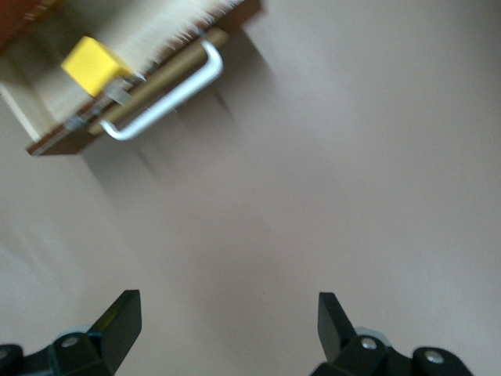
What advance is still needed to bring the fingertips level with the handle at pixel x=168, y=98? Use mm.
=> Roughly 210 millimeters ahead of the tips.
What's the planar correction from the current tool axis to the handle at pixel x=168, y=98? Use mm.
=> You'd move 86 millimeters to the left and 143 millimeters up.
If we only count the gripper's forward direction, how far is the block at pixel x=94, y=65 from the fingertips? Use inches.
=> 8.1 inches in the pointing direction.
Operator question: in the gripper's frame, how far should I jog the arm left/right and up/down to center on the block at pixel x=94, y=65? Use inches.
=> Aligning the claw with the block at pixel x=94, y=65 in the gripper's own frame takes 6.7 inches to the left and 7.1 inches up.
